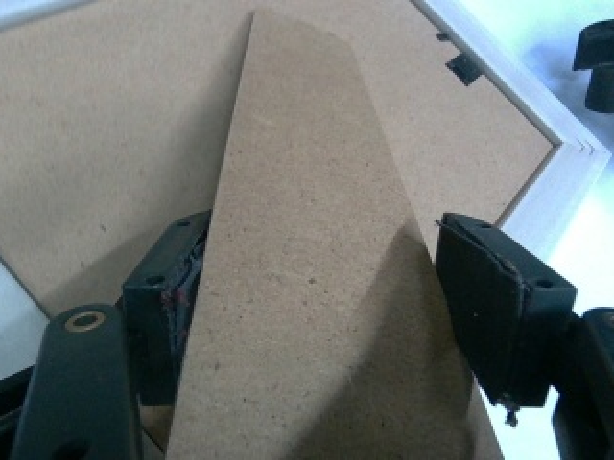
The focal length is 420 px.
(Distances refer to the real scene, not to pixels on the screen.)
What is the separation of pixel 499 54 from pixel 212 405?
212mm

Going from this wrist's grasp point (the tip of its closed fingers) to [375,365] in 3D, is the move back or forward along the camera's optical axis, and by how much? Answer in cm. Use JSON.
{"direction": "back", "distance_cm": 3.1}

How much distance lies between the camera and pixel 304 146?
0.116 m

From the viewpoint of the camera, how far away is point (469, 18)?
0.209 meters

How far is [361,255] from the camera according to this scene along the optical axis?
0.095 meters

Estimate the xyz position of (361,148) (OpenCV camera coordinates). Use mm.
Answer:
(16, -25, 126)

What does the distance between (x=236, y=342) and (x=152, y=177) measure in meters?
0.068

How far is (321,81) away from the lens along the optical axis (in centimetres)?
14.7

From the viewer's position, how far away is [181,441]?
60mm

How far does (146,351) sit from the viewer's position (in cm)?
7.2

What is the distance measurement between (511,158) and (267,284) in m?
0.147

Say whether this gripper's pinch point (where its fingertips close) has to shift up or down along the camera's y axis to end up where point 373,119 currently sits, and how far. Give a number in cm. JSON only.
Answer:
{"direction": "up", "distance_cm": 3.3}

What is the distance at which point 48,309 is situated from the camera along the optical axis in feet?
0.307

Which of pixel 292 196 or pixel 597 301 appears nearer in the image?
pixel 292 196

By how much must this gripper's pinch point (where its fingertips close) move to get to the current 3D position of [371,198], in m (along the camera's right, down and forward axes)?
(0.016, -0.004, 0.002)

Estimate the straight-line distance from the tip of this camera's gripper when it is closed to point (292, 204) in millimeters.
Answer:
10

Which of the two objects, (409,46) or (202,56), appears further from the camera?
(409,46)

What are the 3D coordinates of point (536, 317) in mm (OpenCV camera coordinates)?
(39, 15, 72)

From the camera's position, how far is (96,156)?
0.123 metres

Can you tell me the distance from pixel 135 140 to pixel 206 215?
0.049 meters

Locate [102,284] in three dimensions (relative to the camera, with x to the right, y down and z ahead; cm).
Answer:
(-4.8, 1.3, 9.5)

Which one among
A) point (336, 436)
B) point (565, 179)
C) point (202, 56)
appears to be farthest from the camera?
point (565, 179)

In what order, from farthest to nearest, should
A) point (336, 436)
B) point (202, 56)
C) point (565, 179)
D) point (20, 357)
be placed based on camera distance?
point (565, 179) > point (202, 56) > point (20, 357) > point (336, 436)

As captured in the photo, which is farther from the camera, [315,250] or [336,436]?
[315,250]

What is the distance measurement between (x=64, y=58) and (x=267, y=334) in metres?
0.115

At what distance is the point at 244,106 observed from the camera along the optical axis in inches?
4.75

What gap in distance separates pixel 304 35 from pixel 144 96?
0.069 m
